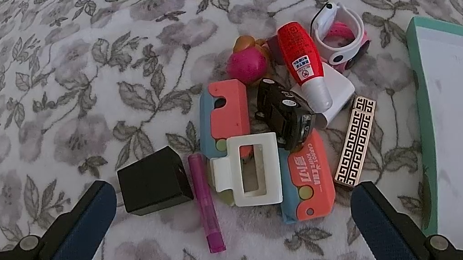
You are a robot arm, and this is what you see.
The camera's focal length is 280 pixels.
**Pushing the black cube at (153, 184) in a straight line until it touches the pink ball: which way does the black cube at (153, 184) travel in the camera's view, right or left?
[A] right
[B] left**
A

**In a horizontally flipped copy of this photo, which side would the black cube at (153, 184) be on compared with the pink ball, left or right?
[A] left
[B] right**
B

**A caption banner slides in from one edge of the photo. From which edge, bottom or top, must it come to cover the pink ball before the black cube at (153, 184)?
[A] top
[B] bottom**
A

